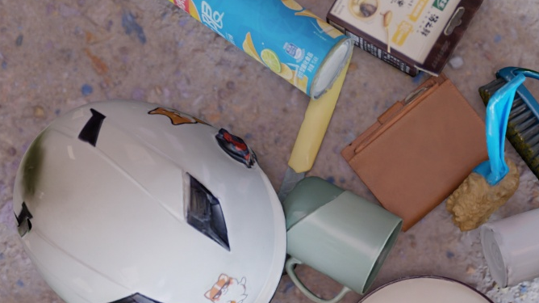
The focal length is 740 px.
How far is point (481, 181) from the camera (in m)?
0.612
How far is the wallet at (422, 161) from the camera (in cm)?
74.1
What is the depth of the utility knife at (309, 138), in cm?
75.7
